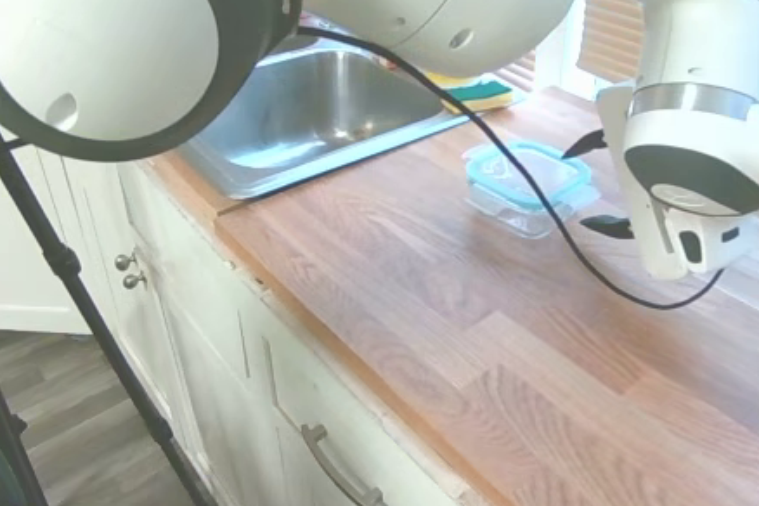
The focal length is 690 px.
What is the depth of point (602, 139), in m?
0.699
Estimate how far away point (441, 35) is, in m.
0.314
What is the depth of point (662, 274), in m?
0.647
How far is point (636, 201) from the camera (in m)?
0.661
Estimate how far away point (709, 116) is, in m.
0.451
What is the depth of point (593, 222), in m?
0.747
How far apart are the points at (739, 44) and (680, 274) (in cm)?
23.9
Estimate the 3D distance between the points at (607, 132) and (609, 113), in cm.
2.1
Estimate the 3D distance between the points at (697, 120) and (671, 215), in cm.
16.0
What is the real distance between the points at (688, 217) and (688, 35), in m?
0.174
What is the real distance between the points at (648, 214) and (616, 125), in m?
0.090
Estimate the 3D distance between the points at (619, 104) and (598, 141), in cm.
6.3
